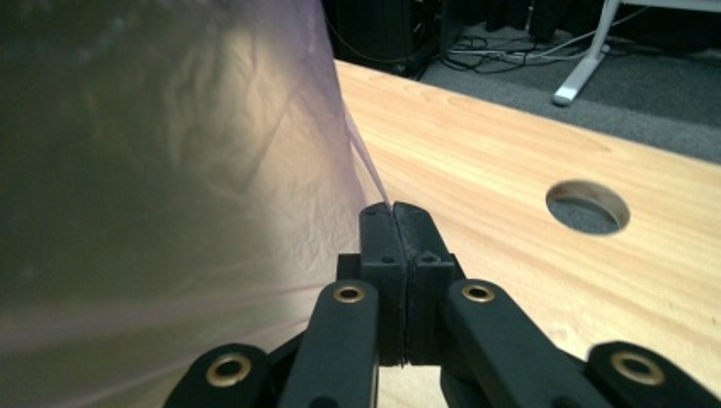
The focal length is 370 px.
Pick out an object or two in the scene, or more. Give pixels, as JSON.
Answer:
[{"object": "bag", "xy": [255, 170]}]

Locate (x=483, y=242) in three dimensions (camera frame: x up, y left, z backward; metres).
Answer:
(-0.024, -0.078, -0.231)

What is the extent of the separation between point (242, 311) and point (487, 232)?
0.155m

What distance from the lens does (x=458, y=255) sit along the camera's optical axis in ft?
0.740

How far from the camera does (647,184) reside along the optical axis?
251 mm

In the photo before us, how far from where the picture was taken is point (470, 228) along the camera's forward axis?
239 millimetres

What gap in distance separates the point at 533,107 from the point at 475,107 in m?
1.237

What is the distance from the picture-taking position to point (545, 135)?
297mm

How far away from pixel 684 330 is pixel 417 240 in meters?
0.184

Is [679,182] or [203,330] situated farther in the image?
[679,182]

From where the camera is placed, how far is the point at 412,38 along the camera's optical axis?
4.892ft

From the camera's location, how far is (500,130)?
0.307 metres

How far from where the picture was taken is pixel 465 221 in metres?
0.244

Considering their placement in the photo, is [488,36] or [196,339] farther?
[488,36]

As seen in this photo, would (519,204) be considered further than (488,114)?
No

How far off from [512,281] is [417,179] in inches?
3.98

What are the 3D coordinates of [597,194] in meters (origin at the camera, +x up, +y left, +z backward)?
(0.006, -0.161, -0.249)

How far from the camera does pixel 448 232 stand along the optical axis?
0.239m
